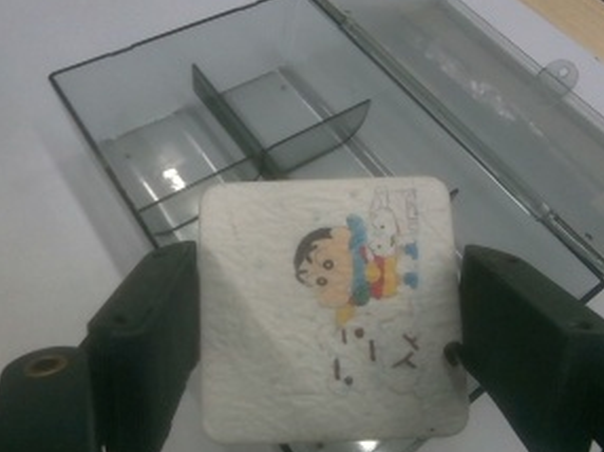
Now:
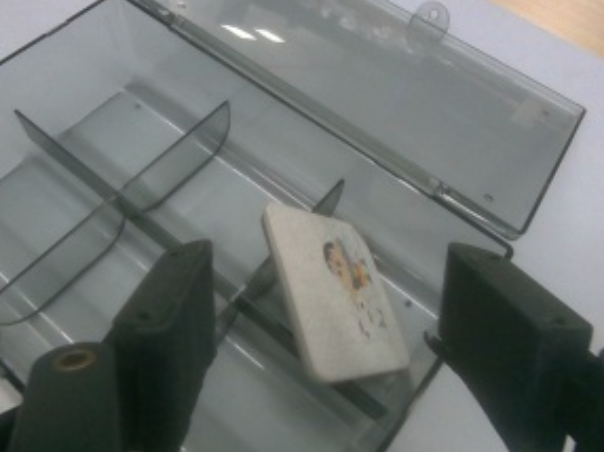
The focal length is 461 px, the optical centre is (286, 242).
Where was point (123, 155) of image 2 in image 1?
[263, 125]
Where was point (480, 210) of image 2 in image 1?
[582, 241]
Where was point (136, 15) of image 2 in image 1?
[310, 11]
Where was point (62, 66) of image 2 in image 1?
[239, 38]
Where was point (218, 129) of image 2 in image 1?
[351, 123]
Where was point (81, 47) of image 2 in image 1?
[259, 26]
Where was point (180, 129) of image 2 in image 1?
[318, 115]
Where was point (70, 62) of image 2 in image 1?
[247, 36]
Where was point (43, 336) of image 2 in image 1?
hidden
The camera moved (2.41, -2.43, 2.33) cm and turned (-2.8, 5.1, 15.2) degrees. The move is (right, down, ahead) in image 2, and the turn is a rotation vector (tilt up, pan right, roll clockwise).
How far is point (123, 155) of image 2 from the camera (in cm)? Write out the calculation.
In image 1: (263, 125)
Lens distortion: small
Corrected for the turn = (263, 125) rotated by (2.8, -5.1, -15.2) degrees = (188, 115)
Shift in x = 188 − 123 = 65 px
Pixels from centre = 188 − 286 = -98 px
Depth = (focal length × move right − pixels from centre × move ahead) ÷ shift = (461 × 2.41 − (-98) × 2.33) ÷ 65 = (1111.01 − (-228.34)) ÷ 65 = 1339.35 ÷ 65 = 20.6 cm
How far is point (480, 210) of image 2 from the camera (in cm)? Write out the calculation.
In image 1: (582, 241)
Lens distortion: small
Corrected for the turn = (582, 241) rotated by (2.8, -5.1, -15.2) degrees = (516, 150)
Shift in y = 150 − 210 = -60 px
Pixels from centre = 150 − 242 = -92 px
Depth = (focal length × move down − pixels from centre × move ahead) ÷ shift = (461 × (-2.43) − (-92) × 2.33) ÷ (-60) = (-1120.23 − (-214.36)) ÷ (-60) = -905.87 ÷ (-60) = 15.1 cm
